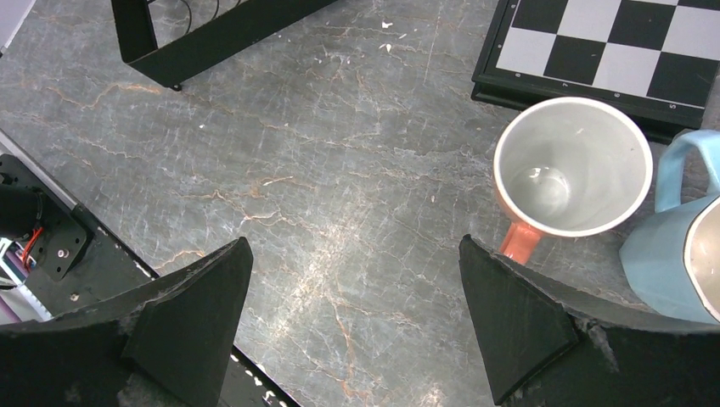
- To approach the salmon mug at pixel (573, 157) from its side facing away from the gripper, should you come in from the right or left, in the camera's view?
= right
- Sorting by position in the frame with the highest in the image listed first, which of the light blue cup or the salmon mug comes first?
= the salmon mug
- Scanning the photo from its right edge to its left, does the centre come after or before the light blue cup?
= after
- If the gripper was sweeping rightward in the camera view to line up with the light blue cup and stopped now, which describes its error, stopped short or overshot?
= stopped short
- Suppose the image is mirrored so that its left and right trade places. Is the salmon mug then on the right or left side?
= left
